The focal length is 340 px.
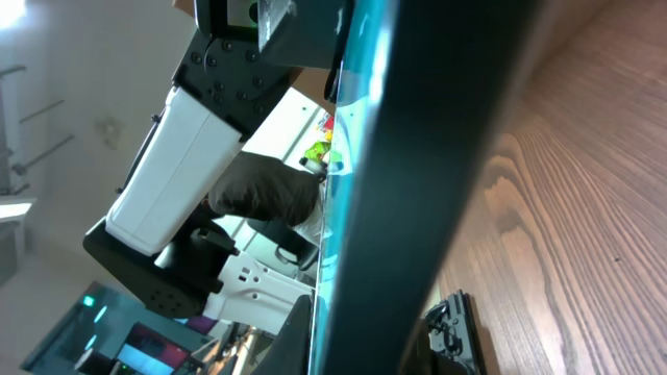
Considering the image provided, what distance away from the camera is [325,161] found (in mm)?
2463

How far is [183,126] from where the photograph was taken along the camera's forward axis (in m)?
0.240

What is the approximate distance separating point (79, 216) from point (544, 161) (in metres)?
3.668

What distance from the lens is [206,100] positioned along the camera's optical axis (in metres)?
0.225

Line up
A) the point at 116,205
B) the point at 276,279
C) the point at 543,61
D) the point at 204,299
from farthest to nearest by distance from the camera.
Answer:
the point at 543,61, the point at 276,279, the point at 204,299, the point at 116,205

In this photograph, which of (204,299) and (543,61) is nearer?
(204,299)

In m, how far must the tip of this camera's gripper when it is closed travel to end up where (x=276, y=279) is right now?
0.280

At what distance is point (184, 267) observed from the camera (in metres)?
0.327

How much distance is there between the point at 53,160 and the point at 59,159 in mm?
60

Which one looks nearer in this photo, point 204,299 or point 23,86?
point 204,299

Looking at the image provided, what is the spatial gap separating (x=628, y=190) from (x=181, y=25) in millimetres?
2742

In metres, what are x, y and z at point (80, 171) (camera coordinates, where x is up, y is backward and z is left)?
(0.133, -2.934, 2.187)

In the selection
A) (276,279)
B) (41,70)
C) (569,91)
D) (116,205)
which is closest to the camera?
(116,205)

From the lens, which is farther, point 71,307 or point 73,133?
point 71,307

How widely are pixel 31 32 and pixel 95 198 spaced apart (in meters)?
1.350

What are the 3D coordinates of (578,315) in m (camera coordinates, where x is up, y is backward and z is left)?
(-0.144, -0.375, -0.279)

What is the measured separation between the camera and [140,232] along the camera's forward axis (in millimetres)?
296

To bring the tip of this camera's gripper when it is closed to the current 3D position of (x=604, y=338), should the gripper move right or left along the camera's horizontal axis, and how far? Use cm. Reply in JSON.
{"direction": "right", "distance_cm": 28.0}

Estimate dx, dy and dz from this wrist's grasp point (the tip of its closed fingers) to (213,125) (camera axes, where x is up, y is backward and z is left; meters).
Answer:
(0.078, -0.142, 0.082)

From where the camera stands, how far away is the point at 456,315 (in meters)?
0.514

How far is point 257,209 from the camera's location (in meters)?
2.060

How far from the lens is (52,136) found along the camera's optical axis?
2.821m

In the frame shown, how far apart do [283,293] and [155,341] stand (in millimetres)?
2119

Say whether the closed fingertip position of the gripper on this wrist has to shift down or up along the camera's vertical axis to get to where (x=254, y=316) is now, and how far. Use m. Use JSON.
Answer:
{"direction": "down", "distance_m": 0.099}

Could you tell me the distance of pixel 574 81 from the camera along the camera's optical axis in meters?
0.580

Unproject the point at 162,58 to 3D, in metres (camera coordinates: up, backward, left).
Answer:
(0.960, -2.523, 1.265)

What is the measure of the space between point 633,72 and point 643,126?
0.114 m
